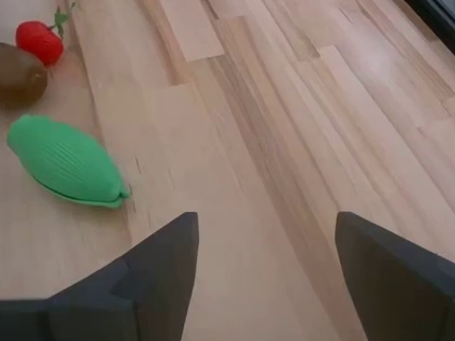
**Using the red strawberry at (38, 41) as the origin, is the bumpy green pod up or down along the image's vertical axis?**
down

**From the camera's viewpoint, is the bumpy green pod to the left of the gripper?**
yes

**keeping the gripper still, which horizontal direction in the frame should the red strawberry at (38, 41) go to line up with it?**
right

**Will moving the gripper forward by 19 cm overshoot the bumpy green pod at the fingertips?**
yes

